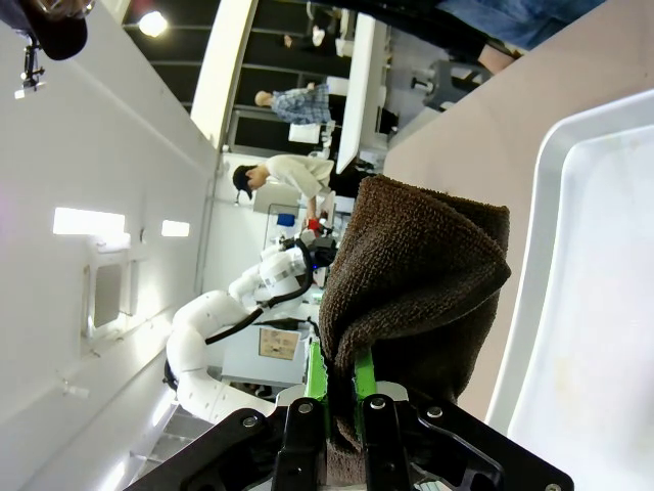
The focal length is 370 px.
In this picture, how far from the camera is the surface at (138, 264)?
3183 mm
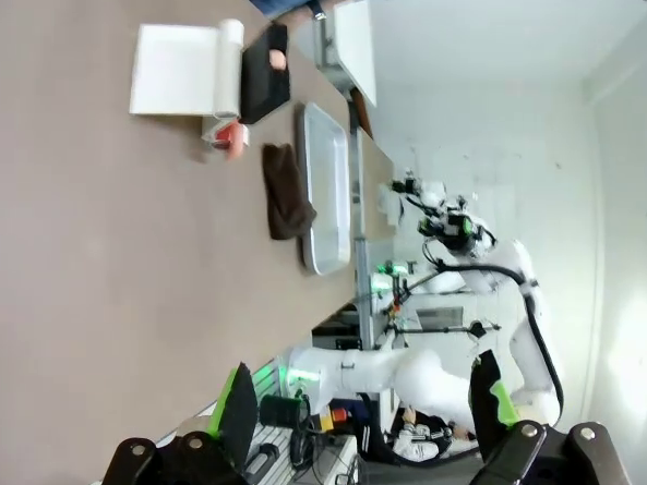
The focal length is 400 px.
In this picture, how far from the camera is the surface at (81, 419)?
268 mm
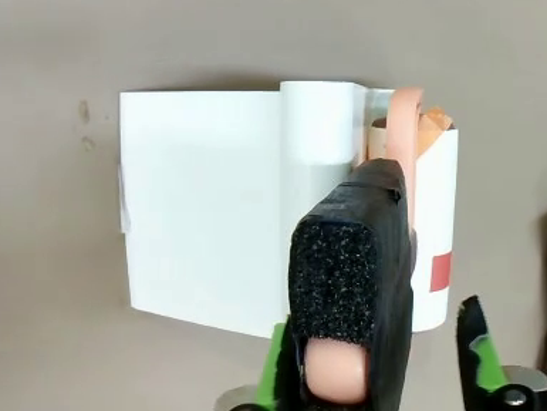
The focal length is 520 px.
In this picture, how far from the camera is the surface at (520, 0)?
298 mm
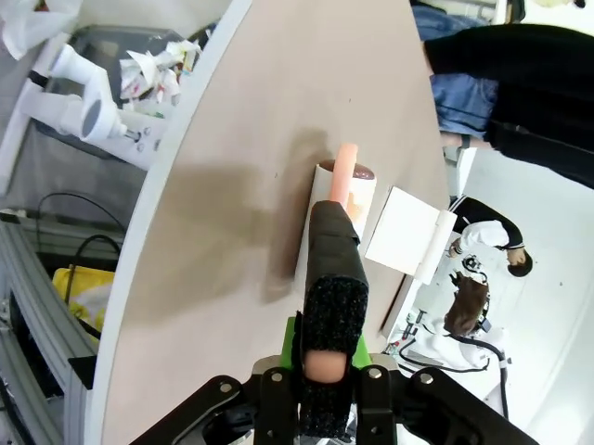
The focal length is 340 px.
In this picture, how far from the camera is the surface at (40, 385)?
516 mm
